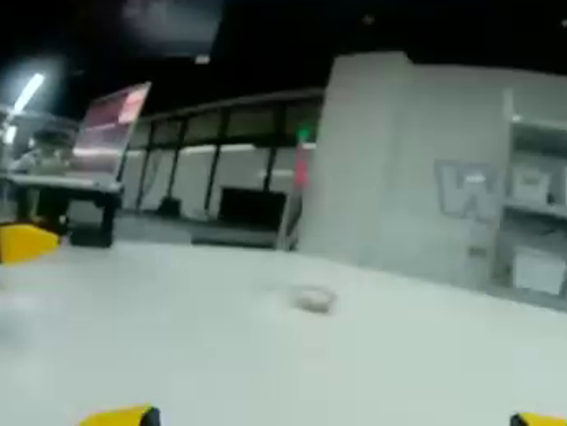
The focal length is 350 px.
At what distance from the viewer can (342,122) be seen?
127.24 inches

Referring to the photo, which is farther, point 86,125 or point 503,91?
point 503,91

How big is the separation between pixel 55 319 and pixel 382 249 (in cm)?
293.1

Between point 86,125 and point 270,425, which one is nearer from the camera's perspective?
point 270,425

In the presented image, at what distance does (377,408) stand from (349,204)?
2926 millimetres

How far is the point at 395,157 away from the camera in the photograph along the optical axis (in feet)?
9.914

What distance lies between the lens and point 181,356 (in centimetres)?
23.9

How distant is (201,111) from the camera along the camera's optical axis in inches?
196.85

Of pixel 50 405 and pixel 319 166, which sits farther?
pixel 319 166

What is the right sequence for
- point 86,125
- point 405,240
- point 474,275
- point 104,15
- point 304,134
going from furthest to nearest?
point 304,134 → point 405,240 → point 474,275 → point 86,125 → point 104,15

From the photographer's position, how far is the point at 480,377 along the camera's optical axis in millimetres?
264

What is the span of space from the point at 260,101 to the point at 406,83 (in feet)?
6.649

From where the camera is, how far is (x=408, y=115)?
9.991 ft

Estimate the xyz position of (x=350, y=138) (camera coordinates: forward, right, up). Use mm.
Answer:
(3158, 614, 697)

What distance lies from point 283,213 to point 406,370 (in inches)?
117.42

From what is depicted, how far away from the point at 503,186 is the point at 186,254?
2.025 m

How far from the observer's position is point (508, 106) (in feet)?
6.420

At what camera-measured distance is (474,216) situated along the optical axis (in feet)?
8.583

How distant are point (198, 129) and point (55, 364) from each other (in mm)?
5130

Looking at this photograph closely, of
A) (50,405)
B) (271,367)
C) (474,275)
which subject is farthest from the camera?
(474,275)

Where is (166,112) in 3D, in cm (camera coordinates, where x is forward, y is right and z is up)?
(529.0, -190.4, 165.1)

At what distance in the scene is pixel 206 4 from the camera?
71.3 centimetres

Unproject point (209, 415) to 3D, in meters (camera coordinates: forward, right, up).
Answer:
(0.165, -0.043, -0.109)
